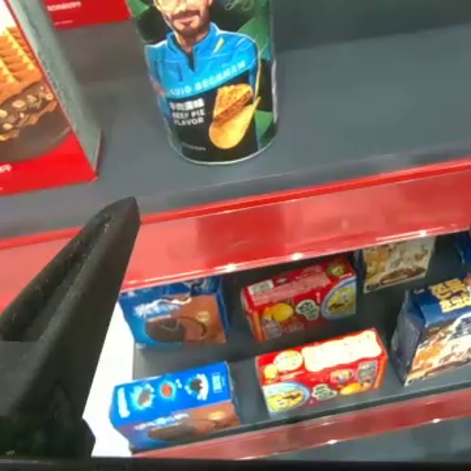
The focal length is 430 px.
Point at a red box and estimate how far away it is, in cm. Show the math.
Pixel: (325, 370)
Endpoints: (262, 385), (387, 355)
Size in pixels = sqrt((387 - 262)^2 + (385 - 355)^2) = 129 px
Actual size: about 14.1 cm
Distance from the camera = focal length * actual size / size in pixels = 430 * 14.1 / 129 = 47.0 cm
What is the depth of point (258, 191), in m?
0.223
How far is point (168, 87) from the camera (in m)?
0.198
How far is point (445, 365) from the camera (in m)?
0.511
